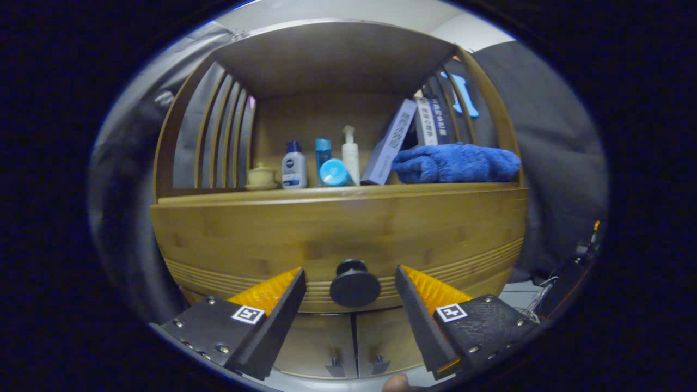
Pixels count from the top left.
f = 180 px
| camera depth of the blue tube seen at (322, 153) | 42 centimetres. |
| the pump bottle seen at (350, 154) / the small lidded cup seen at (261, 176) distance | 23 centimetres. |
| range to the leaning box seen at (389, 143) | 34 centimetres. |
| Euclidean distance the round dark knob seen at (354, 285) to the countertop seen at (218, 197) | 16 centimetres. |
